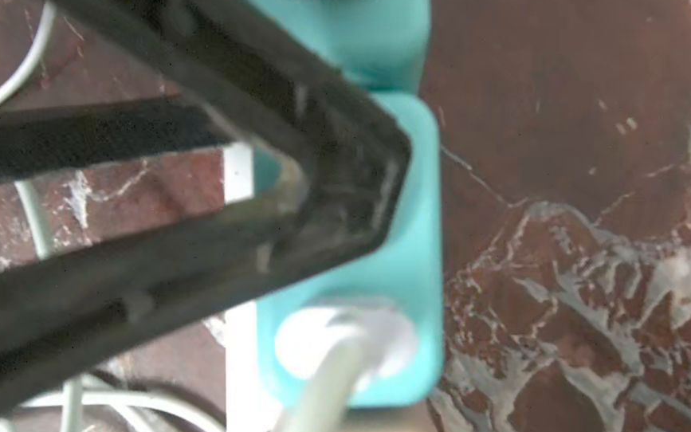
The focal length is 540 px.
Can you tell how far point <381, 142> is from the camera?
roughly 6.6 centimeters

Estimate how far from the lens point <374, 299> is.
roughly 7.1 centimeters

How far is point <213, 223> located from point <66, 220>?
roughly 11.6 centimeters

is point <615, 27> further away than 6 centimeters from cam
yes

